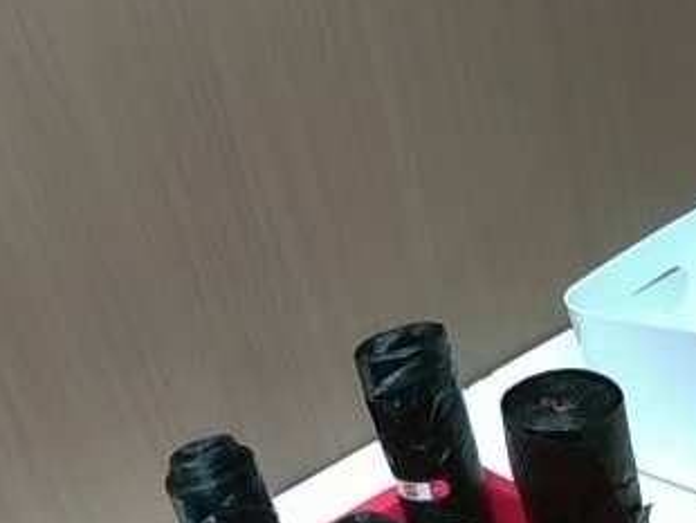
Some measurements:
Question: How far away from the viewer does the spot at (385, 75) sit?
Answer: 63.9 centimeters.

Question: distance camera the spot at (322, 104)
Answer: 61.6 centimeters.

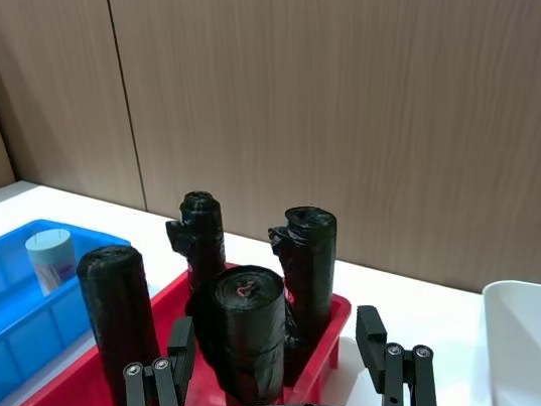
Question: How far away from the viewer does the spot at (42, 188) sit?
Answer: 84.3 centimeters.

Question: distance camera the spot at (120, 368)
Answer: 30.1 centimeters.

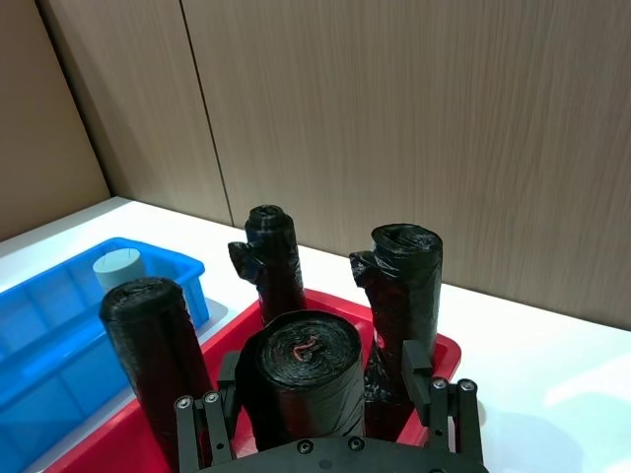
Question: How far away from the viewer does the spot at (355, 319) sit?
Answer: 32.2 centimeters.

Question: distance camera the spot at (600, 276)
Answer: 35.5 centimeters.

